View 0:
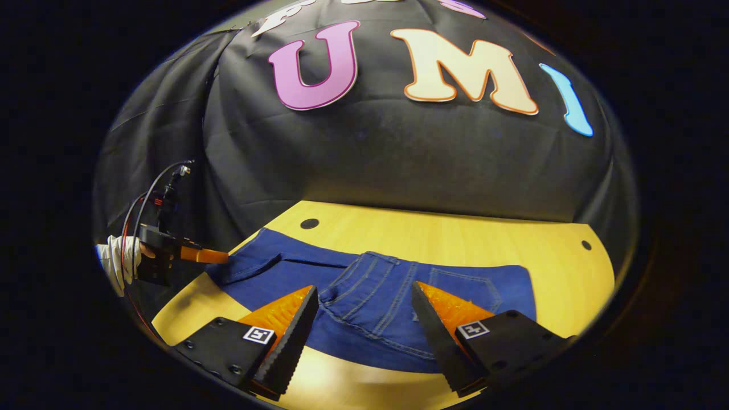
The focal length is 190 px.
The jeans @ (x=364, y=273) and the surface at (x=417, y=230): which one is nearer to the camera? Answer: Going with the jeans @ (x=364, y=273).
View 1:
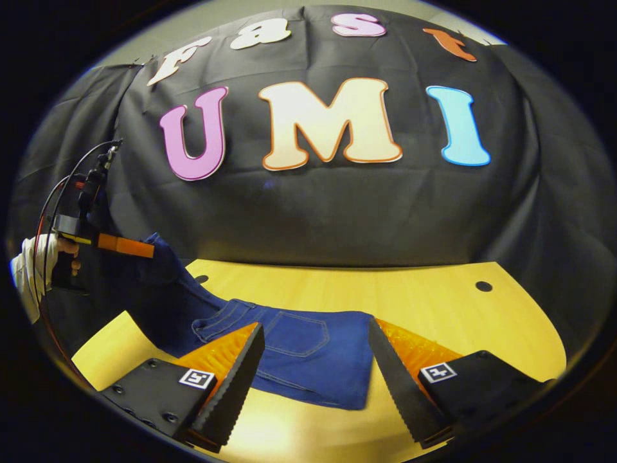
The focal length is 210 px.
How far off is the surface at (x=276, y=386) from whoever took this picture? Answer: Looks like 213 mm.
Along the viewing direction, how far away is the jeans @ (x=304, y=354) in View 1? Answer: Roughly 280 mm from the viewpoint.
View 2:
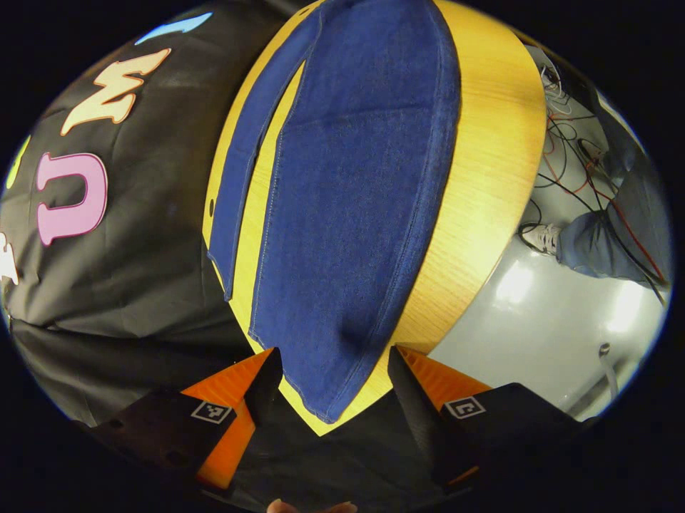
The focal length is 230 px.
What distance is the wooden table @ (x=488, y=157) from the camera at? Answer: It's about 90 mm away.
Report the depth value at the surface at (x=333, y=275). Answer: Roughly 179 mm.
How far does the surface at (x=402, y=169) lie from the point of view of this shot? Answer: About 127 mm from the camera.
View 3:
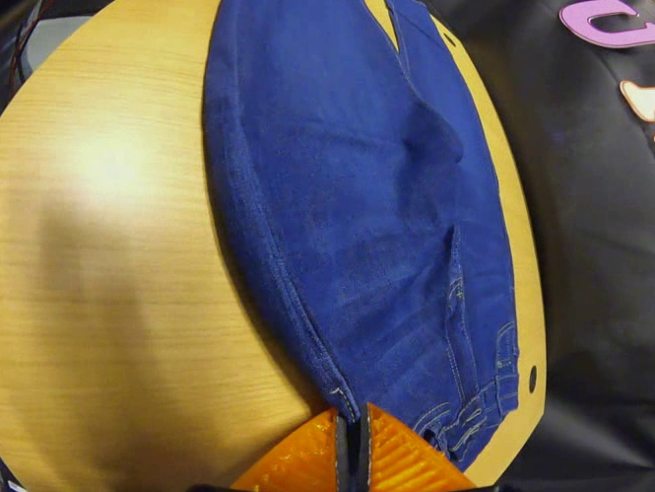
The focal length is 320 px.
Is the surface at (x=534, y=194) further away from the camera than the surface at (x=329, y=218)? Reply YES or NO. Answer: YES
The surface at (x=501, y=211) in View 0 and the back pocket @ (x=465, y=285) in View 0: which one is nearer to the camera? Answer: Looks like the back pocket @ (x=465, y=285) in View 0.
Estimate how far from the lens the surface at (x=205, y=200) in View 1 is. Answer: Estimated at 553 mm.
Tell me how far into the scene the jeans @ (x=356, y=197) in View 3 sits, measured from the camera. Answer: Roughly 181 mm from the viewpoint.
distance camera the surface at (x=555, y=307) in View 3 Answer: It's about 508 mm away.
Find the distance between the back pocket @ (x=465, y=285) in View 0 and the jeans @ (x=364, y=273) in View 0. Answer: That's roughly 164 mm.
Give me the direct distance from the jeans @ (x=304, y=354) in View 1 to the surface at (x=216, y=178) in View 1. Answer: Estimated: 525 mm.
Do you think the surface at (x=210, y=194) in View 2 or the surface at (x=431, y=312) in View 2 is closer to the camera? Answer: The surface at (x=431, y=312) in View 2 is the nearer one.
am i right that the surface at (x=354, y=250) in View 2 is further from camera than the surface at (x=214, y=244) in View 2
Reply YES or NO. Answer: NO
